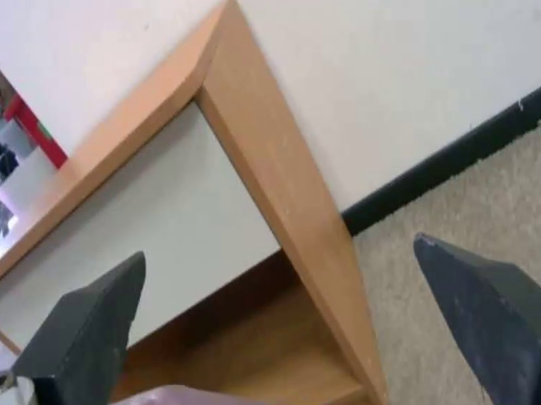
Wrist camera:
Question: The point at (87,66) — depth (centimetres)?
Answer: 61.7 centimetres

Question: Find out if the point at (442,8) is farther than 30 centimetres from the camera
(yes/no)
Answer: yes

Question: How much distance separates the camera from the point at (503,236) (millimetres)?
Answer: 586 millimetres

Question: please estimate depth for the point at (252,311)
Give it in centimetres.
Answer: 69.5 centimetres

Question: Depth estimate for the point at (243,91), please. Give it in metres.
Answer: 0.419 metres

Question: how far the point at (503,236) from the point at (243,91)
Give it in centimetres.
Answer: 47.1 centimetres

